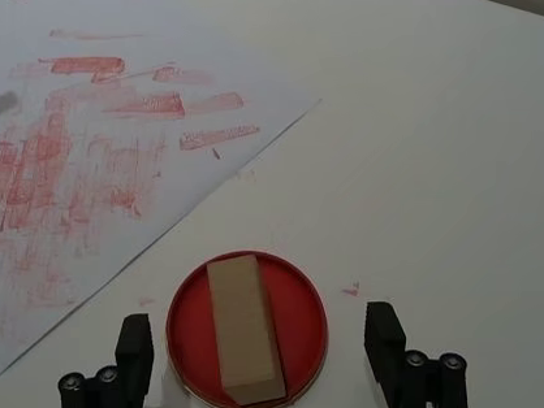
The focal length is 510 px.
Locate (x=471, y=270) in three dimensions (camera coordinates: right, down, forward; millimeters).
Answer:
(89, 30, 235)

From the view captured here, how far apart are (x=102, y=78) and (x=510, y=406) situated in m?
0.26

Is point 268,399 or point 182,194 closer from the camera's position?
point 268,399

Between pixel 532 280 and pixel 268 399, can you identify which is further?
pixel 532 280

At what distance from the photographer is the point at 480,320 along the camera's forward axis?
22.7 centimetres

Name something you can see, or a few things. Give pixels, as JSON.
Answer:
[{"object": "stamp", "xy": [246, 328]}]

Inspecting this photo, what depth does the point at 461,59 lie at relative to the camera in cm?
28.6

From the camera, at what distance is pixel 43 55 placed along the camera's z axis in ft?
0.95

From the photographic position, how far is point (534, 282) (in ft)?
0.76

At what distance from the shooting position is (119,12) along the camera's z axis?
0.30 meters

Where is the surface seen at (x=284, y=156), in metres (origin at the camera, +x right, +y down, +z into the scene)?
(0.006, -0.024, 0.263)

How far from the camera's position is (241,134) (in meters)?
0.27

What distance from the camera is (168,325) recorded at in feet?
0.70

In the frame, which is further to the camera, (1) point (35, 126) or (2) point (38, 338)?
(1) point (35, 126)

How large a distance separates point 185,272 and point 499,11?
234 mm

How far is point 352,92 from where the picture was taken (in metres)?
0.28

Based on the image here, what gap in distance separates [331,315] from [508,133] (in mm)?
130

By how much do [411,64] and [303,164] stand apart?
3.45 inches
